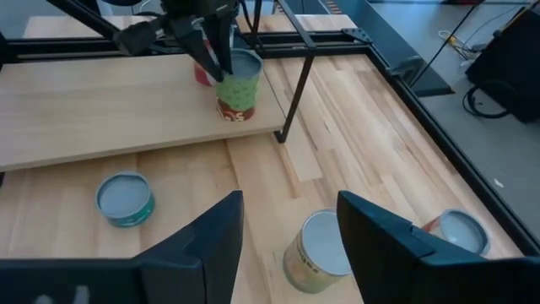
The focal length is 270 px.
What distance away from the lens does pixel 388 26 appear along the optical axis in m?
2.58

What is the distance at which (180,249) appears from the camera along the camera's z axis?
0.06 m

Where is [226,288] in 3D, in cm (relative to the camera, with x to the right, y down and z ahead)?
(-1.2, 3.9, 7.9)

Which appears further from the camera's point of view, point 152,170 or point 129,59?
point 129,59

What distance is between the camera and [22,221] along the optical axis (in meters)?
0.33

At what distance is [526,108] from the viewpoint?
192.8 centimetres

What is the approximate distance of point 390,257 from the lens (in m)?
0.07

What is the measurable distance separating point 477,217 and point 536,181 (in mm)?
1790

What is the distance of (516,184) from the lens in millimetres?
1620

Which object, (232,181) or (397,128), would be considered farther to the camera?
(397,128)

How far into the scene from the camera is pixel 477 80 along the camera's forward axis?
2133 millimetres

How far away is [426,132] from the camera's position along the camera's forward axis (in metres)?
0.54

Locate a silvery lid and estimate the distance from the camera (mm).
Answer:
(246,63), 380 mm

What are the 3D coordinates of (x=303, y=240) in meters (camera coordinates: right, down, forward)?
(0.035, 0.085, 0.270)

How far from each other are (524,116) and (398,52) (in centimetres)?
101.1

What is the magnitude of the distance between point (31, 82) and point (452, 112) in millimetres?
2276

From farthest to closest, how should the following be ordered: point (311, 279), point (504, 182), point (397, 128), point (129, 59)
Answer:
point (504, 182) > point (397, 128) > point (129, 59) > point (311, 279)

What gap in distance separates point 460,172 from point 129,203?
53.4cm
